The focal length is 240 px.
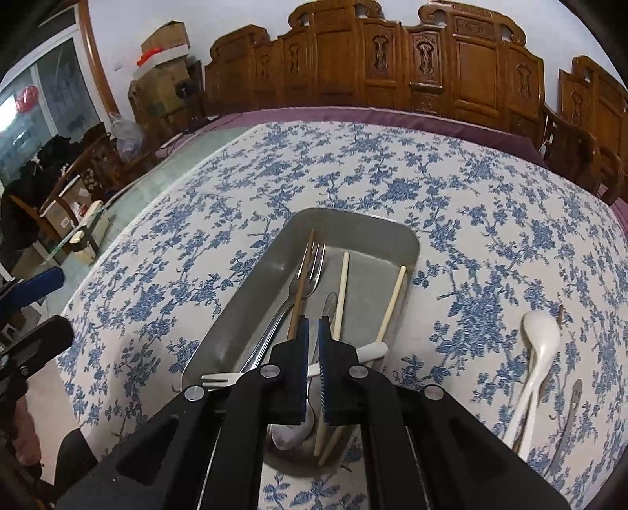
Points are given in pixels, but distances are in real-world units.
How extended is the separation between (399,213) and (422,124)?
0.750 metres

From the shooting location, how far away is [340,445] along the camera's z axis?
0.468 feet

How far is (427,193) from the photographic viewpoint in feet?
1.010

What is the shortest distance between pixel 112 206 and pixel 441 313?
82.9 centimetres

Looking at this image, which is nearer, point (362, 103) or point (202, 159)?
point (202, 159)

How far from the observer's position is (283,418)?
65 mm

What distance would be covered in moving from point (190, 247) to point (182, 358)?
0.168 m

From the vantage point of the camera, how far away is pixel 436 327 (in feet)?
0.623

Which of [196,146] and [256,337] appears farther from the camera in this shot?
[196,146]

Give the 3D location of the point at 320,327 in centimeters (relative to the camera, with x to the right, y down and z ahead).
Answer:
(0.4, 3.0, 11.3)

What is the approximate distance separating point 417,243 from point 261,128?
60.6 centimetres

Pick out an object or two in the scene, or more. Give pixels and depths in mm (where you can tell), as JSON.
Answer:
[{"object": "metal tray", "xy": [392, 232], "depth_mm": 208}, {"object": "brown chopstick", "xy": [302, 282], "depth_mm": 226}, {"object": "metal utensil", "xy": [572, 412]}]

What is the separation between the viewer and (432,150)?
0.392 meters

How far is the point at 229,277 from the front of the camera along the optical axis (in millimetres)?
266

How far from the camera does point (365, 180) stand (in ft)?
1.140

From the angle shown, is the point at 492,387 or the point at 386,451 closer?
the point at 386,451

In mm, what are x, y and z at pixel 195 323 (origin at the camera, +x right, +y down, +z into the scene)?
(-126, 63, 233)

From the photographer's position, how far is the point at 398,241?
0.211 meters
